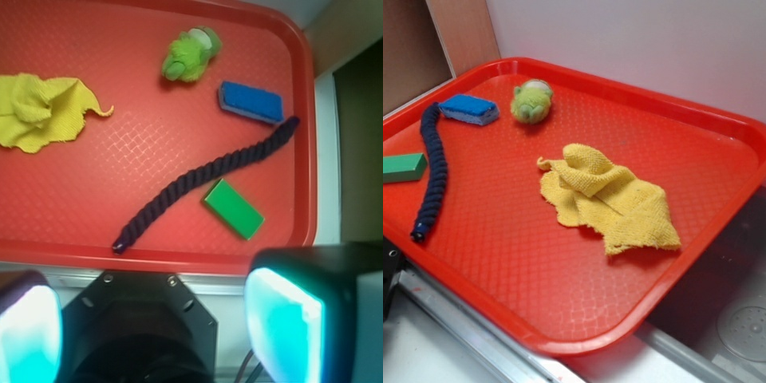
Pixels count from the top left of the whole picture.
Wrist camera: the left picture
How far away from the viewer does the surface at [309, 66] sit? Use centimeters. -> 31.3 cm
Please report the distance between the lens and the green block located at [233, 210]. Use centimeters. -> 27.1 cm
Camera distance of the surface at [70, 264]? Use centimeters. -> 22.6 cm
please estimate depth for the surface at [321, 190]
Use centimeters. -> 32.4 cm
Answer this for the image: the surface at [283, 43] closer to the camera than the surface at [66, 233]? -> no
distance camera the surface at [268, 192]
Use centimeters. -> 29.7 cm
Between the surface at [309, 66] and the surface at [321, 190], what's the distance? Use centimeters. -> 14.6 cm
